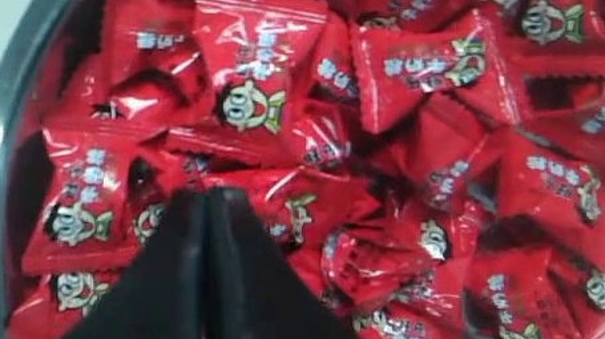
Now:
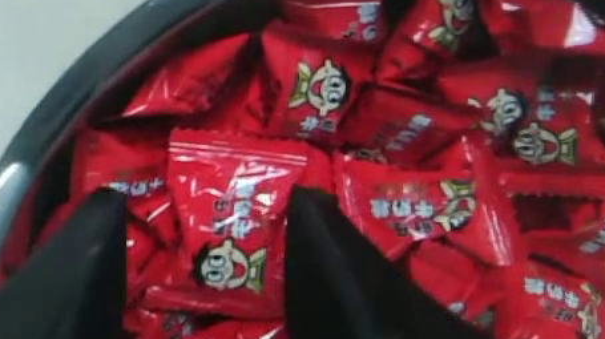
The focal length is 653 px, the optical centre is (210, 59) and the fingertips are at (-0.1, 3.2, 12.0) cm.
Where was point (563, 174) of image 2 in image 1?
[567, 54]
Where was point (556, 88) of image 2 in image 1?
out of view
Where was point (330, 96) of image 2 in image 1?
out of view
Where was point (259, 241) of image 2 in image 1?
[279, 84]
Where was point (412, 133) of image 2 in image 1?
out of view
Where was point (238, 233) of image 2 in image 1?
[259, 74]
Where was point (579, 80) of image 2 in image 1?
out of view
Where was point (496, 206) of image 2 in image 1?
[503, 68]
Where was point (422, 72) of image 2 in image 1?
out of view
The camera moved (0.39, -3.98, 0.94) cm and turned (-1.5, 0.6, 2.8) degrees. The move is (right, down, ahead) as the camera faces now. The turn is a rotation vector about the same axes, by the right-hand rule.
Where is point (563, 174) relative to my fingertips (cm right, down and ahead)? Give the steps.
In image 1: (567, 54)
Lens distortion: small
Without the rotation = (567, 54) rotated by (1.5, -0.6, -2.8) degrees = (557, 20)
Shift in y = 20 - 174 = -154 px
Pixels from centre = 20 - 59 = -39 px
Depth = (focal length * move down - pixels from centre * move ahead) / shift = (653 * (-3.98) - (-39) * 0.94) / (-154) = (-2598.94 - (-36.66)) / (-154) = -2562.28 / (-154) = 16.6 cm
Right of the camera = (x - centre x) * depth / focal length = (563 - 210) * 16.6 / 653 = 9.0 cm
Down from the camera = (y - centre y) * depth / focal length = (174 - 59) * 16.6 / 653 = 2.9 cm
Offset = (right, down, depth) - fingertips = (9.0, 2.9, 16.6) - (-0.1, 3.2, 12.0) = (9.1, -0.3, 4.6) cm
Between the fingers? no
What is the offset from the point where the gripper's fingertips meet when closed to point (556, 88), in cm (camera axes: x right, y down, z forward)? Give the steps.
In image 1: out of view, so can't triangulate
Depth ≈ 15.9 cm
Right of the camera = (x - centre x) * depth / focal length = (556 - 210) * 15.9 / 653 = 8.4 cm
Down from the camera = (y - centre y) * depth / focal length = (88 - 59) * 15.9 / 653 = 0.7 cm
Offset = (right, down, depth) - fingertips = (8.4, 0.7, 15.9) - (-0.1, 3.2, 12.0) = (8.5, -2.5, 3.9) cm
Between the fingers? no
